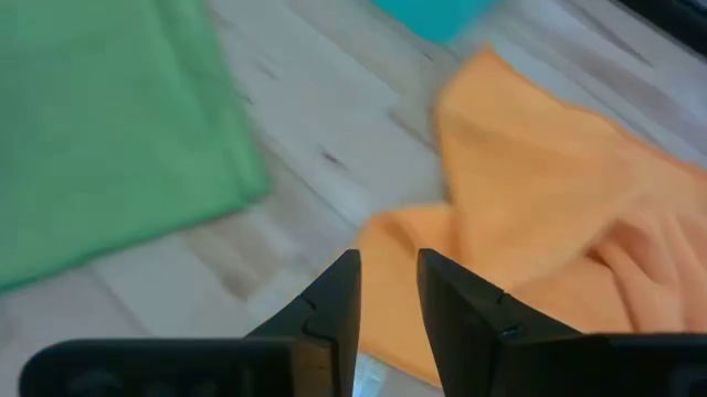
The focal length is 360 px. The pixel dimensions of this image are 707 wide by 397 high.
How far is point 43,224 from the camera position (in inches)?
8.05

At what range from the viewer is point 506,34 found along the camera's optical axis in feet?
0.965

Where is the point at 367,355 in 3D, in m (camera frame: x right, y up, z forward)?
(0.007, -0.084, 0.195)

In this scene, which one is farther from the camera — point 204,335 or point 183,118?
point 183,118

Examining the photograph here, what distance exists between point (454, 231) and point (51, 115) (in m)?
0.266

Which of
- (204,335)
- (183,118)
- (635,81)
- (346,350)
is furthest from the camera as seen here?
(635,81)

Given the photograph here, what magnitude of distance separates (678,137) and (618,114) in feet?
0.156

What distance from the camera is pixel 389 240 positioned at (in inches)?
8.44

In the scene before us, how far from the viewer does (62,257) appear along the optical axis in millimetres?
200

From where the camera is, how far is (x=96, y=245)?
204mm

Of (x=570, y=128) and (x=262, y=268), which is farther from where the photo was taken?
(x=570, y=128)

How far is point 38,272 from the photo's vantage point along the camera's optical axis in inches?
7.71

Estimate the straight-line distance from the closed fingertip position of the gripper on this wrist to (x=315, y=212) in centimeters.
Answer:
12.1

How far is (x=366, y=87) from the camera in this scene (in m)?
0.262

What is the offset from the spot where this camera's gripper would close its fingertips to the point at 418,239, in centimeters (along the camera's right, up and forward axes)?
(2.6, -0.4, 9.9)

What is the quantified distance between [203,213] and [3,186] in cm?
11.7

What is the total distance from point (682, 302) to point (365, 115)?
222mm

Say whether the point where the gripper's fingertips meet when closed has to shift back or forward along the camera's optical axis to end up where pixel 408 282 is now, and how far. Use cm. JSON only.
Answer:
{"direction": "forward", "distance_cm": 9.2}

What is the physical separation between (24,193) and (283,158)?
0.152 metres

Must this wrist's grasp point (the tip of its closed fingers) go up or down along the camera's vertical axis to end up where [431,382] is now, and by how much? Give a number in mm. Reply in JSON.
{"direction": "down", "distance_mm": 79}

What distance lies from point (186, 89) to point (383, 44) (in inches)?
5.89

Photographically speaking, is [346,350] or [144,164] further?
[144,164]

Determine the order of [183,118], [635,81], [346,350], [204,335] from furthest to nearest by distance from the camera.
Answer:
1. [635,81]
2. [183,118]
3. [204,335]
4. [346,350]

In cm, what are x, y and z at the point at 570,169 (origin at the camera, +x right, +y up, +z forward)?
(13.2, 2.0, 21.9)

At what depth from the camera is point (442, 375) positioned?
0.086 metres

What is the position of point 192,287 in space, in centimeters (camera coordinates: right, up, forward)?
(-9.1, -4.9, 20.2)

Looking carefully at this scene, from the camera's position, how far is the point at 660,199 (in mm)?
226
